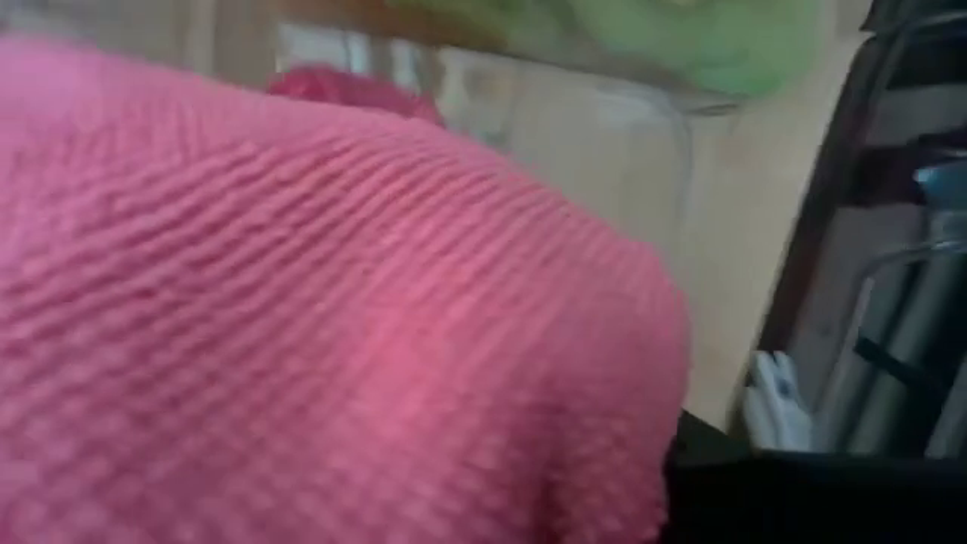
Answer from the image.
From where this photo was taken, how far away is the towel at (307, 296)?

Close to 4.9 cm.

Move the jaws to point at the towel at (307, 296): how far each way?

Move the gripper 2.8 cm left and 3.7 cm up.

